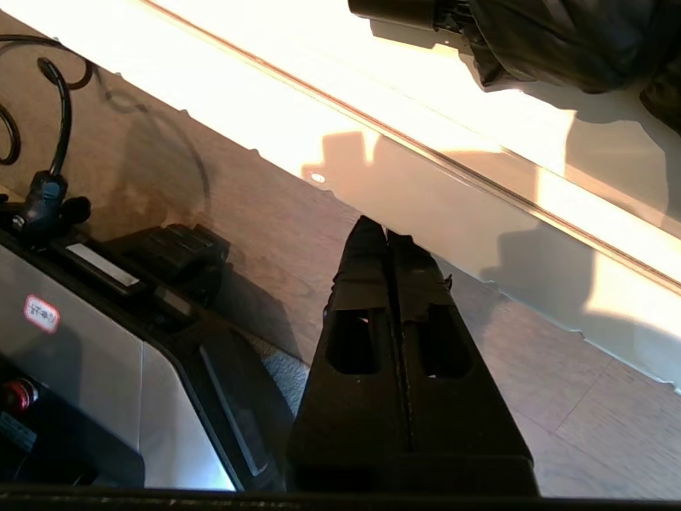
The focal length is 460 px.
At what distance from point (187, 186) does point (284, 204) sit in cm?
13.7

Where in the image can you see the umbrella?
(594, 43)

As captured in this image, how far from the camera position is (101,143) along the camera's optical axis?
627 millimetres

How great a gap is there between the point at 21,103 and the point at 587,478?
895 mm

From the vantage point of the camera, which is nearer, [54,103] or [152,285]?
[152,285]

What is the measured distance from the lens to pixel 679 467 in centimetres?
50.8

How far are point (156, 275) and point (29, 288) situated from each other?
0.117m

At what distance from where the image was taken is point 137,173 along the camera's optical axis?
622mm

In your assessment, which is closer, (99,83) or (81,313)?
(81,313)

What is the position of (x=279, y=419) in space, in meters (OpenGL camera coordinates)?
(-0.062, -0.165, -0.459)

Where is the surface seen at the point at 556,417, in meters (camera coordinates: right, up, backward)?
(0.254, -0.191, -0.534)

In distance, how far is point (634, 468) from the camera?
52.0 cm

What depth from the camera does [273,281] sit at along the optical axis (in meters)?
0.599

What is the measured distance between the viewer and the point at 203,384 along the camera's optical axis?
0.358m

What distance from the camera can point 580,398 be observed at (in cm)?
52.4

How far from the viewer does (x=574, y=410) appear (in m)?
0.528

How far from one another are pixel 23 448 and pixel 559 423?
560 mm
